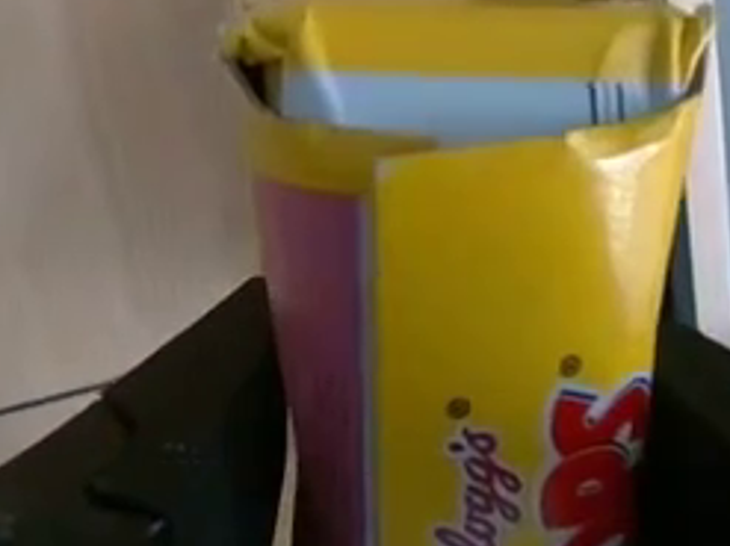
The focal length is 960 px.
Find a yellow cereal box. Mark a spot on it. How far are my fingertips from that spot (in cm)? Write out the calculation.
Where the fingertips would meet: pixel (435, 312), depth ≈ 10.9 cm
Yellow cereal box: pixel (474, 84), depth ≈ 6.4 cm
Forward = object depth − fingertip depth = 6.4 − 10.9 = -4.5 cm
Right of the fingertips ≈ -0.2 cm
Down from the fingertips ≈ -2.3 cm
Distance = √(forward² + right² + down²) = √((-4.5)² + (-0.2)² + (-2.3)²) = 5.1 cm
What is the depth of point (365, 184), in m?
0.065
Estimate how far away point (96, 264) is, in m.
0.192
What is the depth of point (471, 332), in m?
0.068
